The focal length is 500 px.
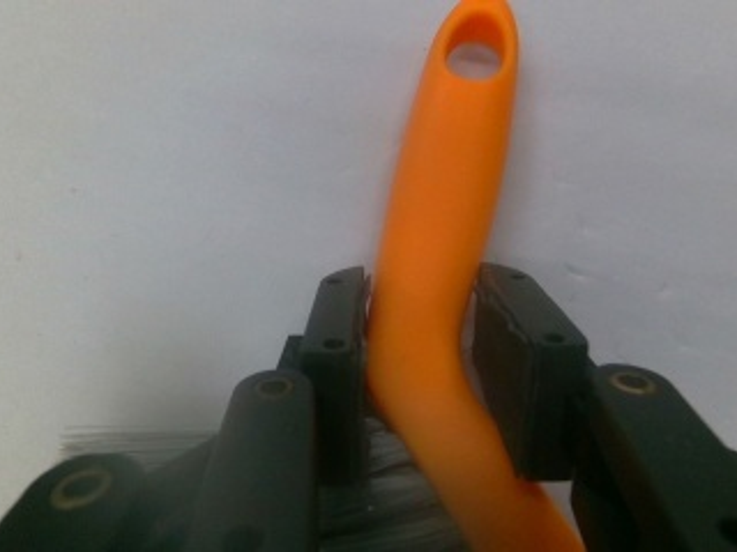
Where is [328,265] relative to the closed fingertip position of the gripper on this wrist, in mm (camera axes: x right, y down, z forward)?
(-20, -9, 6)

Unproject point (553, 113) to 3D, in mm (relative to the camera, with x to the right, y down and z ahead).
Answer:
(49, -43, 131)

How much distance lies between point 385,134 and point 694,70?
86mm

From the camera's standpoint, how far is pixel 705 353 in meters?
0.106

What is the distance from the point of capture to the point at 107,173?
0.427 ft

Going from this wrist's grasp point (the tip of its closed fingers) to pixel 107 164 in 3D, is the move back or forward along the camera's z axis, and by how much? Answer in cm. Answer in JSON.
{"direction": "forward", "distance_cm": 1.9}

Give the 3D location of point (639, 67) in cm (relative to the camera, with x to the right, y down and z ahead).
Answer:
(7.4, -5.7, 13.5)

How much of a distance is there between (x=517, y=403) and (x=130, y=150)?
116mm

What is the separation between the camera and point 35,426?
0.107 m

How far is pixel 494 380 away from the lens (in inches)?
3.24

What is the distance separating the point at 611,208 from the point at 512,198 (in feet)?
0.078

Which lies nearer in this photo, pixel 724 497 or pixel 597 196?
pixel 724 497

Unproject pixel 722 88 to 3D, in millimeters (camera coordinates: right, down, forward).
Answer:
(95, -50, 131)

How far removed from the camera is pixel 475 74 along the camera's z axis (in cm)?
13.4

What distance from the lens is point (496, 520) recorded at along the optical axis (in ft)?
0.233

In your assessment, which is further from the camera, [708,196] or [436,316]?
[708,196]

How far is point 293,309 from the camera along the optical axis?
11.4 centimetres

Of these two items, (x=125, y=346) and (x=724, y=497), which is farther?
(x=125, y=346)

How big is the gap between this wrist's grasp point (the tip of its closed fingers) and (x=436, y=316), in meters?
0.028

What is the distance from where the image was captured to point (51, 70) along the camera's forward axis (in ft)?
0.472

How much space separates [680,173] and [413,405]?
95 mm

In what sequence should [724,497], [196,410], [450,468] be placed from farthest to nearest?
[196,410] > [450,468] > [724,497]

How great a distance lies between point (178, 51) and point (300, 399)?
4.80 inches

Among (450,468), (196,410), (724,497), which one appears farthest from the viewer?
(196,410)

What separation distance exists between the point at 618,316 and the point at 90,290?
0.121 metres

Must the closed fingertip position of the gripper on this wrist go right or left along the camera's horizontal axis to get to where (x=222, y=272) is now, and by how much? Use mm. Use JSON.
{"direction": "left", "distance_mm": 45}

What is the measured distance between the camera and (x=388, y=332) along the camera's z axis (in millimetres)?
86
